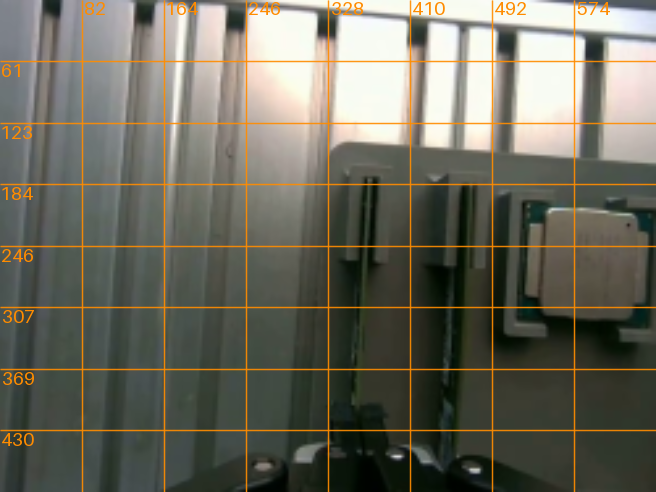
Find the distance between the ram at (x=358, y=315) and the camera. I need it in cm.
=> about 17.2 centimeters
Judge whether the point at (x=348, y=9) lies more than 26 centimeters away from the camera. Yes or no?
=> no
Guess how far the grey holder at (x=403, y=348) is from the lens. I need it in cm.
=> about 18.2 centimeters
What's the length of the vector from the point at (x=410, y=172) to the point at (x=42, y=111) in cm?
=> about 16.0 centimeters
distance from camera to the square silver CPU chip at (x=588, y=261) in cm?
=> about 17.0 centimeters
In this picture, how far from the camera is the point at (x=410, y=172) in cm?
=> about 18.6 centimeters
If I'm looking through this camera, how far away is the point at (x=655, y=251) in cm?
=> about 17.3 centimeters
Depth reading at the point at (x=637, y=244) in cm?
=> about 17.1 centimeters
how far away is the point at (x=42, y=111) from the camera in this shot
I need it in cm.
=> about 19.1 centimeters
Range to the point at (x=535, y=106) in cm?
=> about 19.3 centimeters
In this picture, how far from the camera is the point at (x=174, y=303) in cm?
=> about 18.9 centimeters
